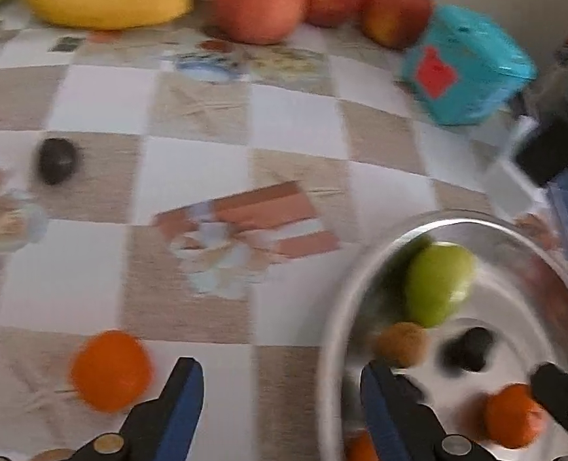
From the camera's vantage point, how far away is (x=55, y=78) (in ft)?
0.765

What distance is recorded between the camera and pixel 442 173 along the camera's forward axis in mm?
291

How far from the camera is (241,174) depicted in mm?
236

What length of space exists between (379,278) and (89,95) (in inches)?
8.40

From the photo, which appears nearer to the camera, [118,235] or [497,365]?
[118,235]

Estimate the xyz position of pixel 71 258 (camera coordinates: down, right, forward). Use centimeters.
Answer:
(1.3, -10.8, 18.5)

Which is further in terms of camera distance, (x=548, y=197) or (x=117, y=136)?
(x=548, y=197)

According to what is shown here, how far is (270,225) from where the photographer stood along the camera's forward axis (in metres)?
0.225

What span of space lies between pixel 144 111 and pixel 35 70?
97 mm

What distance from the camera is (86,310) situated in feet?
0.575

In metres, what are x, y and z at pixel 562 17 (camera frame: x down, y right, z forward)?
(-0.298, 0.376, 0.394)

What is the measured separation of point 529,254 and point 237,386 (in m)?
0.211

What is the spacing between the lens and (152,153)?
0.226m

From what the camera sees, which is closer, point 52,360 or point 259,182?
point 52,360

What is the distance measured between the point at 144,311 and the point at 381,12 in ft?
1.067

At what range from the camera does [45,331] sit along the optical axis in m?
0.164

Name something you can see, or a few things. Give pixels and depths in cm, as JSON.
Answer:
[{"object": "steel bowl", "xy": [327, 390], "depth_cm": 15.8}, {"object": "dark plum", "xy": [468, 348], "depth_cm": 20.6}, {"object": "green fruit", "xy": [438, 282], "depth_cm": 20.1}, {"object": "teal box", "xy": [468, 70], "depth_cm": 27.2}]

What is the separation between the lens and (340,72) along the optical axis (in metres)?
0.313
